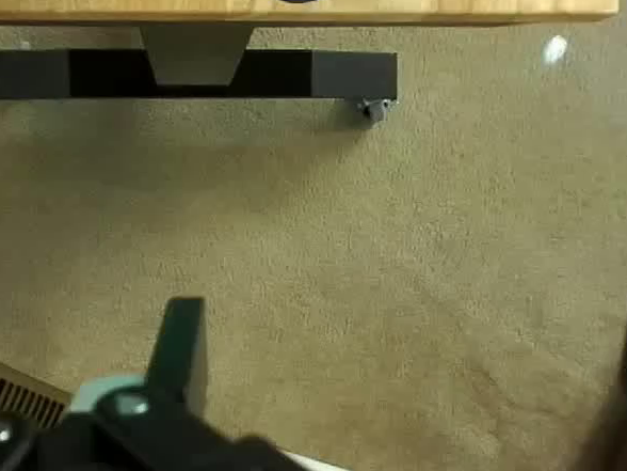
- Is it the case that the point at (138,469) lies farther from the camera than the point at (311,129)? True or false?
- false
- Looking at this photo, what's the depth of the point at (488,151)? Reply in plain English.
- The point at (488,151) has a depth from the camera of 4.4 feet.
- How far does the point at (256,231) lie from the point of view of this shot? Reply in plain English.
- The photo places the point at (256,231) at a depth of 4.2 feet.
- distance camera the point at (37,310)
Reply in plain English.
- The point at (37,310) is at a depth of 4.1 feet.
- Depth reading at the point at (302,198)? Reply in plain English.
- The distance from the camera to the point at (302,198) is 4.3 feet.
